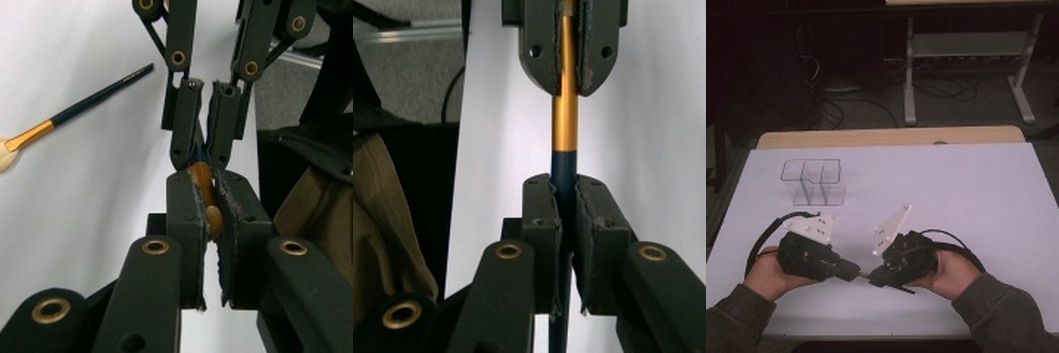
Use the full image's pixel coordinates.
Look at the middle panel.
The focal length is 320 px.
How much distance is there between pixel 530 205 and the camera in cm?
8.7

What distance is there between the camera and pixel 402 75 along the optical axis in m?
1.075

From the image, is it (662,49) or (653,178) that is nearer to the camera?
(653,178)

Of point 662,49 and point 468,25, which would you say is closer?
point 662,49

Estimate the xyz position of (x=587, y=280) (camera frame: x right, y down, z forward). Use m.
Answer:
(0.014, 0.026, 0.079)

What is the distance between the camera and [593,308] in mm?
78

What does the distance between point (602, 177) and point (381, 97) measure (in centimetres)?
103.9

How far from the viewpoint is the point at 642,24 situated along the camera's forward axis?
241mm

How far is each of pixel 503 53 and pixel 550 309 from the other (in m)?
0.207

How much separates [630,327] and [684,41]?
228mm

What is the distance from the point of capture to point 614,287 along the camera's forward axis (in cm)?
7.6

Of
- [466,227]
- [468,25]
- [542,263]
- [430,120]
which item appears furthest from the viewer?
[430,120]

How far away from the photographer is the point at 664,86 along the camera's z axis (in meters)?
0.219

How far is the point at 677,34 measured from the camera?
235 mm

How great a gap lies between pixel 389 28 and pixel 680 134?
122.0 centimetres

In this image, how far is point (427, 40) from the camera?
3.674 ft

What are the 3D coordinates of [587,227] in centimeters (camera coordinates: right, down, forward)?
(1.5, 1.3, 8.1)
